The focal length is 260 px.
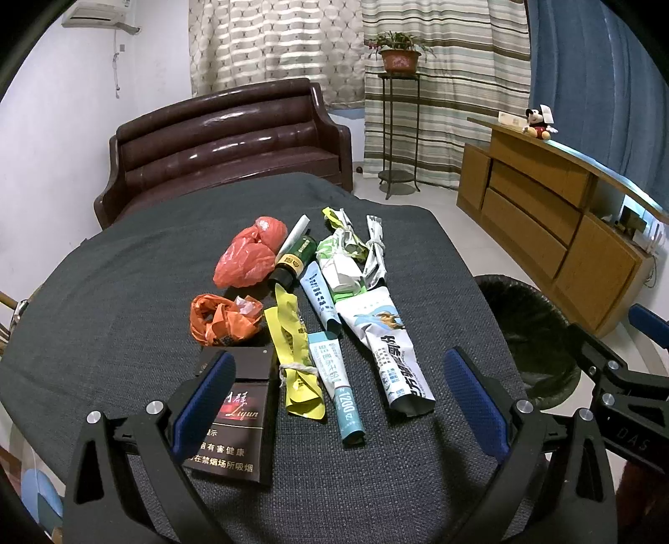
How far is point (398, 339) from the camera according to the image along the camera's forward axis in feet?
0.51

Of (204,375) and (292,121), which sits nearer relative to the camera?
(204,375)

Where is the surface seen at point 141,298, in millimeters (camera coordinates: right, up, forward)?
(-222, -18, 227)

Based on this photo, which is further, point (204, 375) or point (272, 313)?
point (272, 313)

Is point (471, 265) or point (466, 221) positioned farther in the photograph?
point (466, 221)

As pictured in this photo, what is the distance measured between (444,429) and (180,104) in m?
2.35

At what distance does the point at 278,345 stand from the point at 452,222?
1.60m

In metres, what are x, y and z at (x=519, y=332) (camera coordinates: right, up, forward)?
(0.320, -0.088, 0.365)

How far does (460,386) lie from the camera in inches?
3.57

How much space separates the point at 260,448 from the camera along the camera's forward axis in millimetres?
103

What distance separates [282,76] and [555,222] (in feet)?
7.21

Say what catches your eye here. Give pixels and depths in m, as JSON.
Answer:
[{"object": "dark cigarette box", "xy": [234, 418], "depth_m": 0.114}, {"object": "trash", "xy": [334, 317], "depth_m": 0.180}, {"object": "teal tube", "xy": [338, 393], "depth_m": 0.138}, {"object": "yellow knotted wrapper", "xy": [294, 356], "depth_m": 0.149}, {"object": "small dark bottle", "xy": [292, 263], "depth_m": 0.215}, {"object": "red plastic bag", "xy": [247, 261], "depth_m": 0.205}]

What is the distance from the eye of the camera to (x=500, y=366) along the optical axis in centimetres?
15.0

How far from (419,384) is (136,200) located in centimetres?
209.8

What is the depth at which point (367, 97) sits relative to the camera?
1.75 meters

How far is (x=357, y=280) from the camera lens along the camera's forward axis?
205 mm

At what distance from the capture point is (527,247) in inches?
40.47

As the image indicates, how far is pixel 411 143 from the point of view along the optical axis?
1751mm
